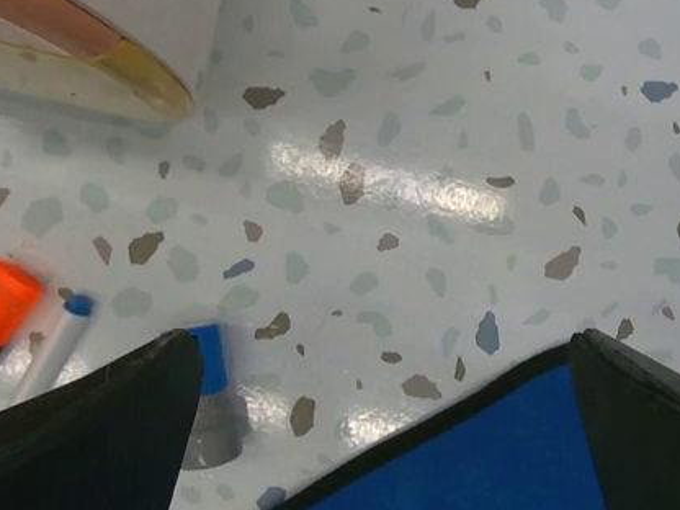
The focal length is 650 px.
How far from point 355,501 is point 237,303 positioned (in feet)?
0.382

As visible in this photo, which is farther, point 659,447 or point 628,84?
point 628,84

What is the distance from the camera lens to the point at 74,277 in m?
0.319

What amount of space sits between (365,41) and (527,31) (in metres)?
0.082

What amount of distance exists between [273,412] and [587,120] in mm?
219

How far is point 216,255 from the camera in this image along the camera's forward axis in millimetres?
321

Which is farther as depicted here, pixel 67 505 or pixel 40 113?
pixel 40 113

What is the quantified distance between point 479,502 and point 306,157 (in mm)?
197

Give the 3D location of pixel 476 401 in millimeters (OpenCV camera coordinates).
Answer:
(71, 75, 327)

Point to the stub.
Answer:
[210, 398]

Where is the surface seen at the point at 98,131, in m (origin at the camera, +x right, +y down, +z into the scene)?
(-0.115, -0.059, 0.316)

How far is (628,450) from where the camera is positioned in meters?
0.109

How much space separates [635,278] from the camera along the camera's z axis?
0.328m

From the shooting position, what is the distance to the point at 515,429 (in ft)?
1.066

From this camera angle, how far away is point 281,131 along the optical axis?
318 millimetres

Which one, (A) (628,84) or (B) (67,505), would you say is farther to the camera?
(A) (628,84)

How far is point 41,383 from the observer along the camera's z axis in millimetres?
317

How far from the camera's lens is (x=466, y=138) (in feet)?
1.054
